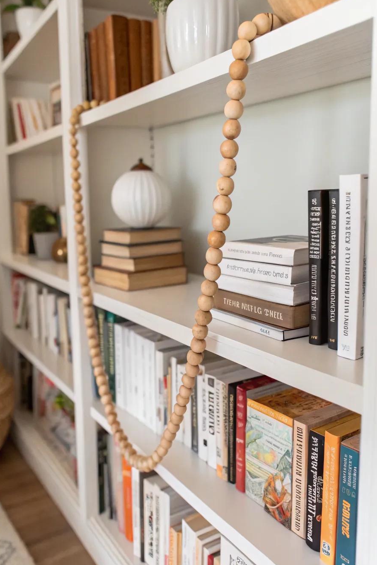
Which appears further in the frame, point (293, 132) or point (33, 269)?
point (33, 269)

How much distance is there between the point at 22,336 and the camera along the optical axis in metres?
2.09

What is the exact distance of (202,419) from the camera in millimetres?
1067

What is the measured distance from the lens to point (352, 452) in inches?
27.8

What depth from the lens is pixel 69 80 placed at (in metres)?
1.33

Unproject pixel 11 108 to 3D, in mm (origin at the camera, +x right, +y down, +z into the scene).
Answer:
(-703, -693, 2021)

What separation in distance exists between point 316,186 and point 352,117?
0.50 ft

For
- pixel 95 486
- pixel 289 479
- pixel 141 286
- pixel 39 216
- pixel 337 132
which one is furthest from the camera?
pixel 39 216

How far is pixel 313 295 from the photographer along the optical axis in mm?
740

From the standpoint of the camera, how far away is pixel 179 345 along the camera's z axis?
1.21 meters

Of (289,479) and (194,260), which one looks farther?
(194,260)

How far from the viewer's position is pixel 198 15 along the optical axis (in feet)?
2.85

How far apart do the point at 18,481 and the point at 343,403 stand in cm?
161

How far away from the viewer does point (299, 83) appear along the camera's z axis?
36.6 inches

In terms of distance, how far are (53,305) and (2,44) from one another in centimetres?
107

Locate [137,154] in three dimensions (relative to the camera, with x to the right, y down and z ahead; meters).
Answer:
(-0.15, -0.38, 1.53)

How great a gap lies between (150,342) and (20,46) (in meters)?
1.17

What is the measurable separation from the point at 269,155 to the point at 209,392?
54cm

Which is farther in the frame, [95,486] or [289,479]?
[95,486]

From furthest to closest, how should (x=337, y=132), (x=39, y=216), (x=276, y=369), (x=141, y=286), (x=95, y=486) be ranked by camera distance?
(x=39, y=216)
(x=95, y=486)
(x=141, y=286)
(x=337, y=132)
(x=276, y=369)

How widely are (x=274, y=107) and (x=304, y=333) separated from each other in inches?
22.7

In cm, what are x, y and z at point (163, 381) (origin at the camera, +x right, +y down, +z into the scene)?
(-6, 23, 118)

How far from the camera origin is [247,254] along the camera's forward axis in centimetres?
84
